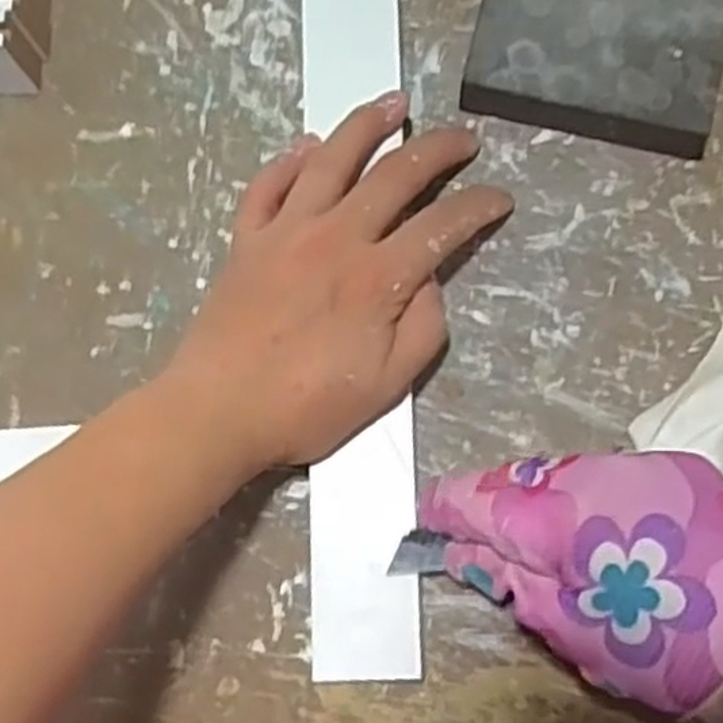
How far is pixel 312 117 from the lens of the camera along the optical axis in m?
0.384

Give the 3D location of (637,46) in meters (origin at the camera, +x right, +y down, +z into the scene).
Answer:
(0.109, -0.124, 0.372)

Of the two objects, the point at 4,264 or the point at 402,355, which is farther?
the point at 4,264

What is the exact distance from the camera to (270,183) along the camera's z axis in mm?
367

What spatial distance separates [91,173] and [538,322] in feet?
0.649

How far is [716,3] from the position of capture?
1.226 ft

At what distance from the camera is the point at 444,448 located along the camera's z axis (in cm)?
37.1

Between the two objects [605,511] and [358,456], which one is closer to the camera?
[605,511]

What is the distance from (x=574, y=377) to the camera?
1.225 ft

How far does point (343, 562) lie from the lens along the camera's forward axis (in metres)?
0.350

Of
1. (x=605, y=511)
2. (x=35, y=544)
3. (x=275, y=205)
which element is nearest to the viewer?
(x=35, y=544)

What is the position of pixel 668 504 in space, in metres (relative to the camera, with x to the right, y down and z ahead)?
(0.096, 0.045, 0.292)

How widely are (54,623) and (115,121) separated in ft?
0.773

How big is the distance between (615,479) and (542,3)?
7.85 inches

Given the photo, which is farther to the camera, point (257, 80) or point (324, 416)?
point (257, 80)

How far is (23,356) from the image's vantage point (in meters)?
0.387

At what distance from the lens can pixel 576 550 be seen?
287 mm

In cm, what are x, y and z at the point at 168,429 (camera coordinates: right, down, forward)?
(-6.3, 2.2, 30.4)

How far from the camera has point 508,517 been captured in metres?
0.301

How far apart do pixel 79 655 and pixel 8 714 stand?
26 millimetres

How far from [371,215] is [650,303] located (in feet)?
0.397

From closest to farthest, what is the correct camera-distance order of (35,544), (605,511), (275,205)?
(35,544), (605,511), (275,205)

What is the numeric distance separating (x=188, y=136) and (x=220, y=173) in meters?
0.022
